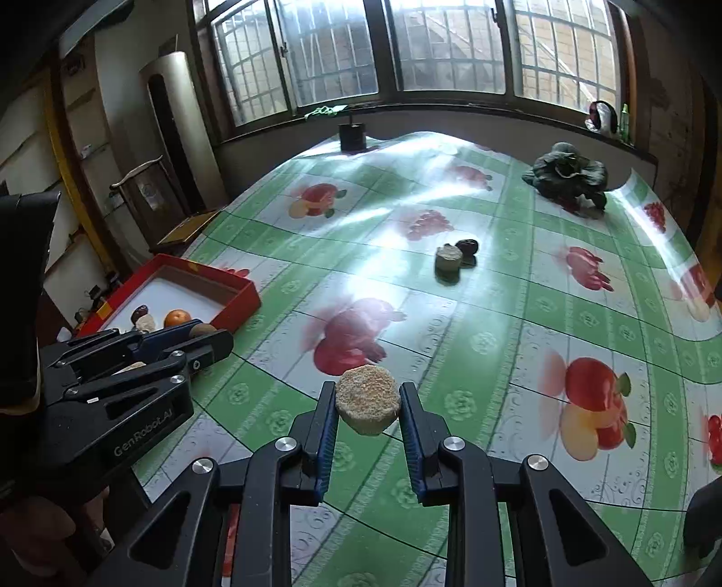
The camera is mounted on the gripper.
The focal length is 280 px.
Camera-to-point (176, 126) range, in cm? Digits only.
116.2
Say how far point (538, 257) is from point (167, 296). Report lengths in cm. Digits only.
47.9
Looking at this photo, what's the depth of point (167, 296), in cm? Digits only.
31.6
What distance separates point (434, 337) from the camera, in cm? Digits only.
21.9
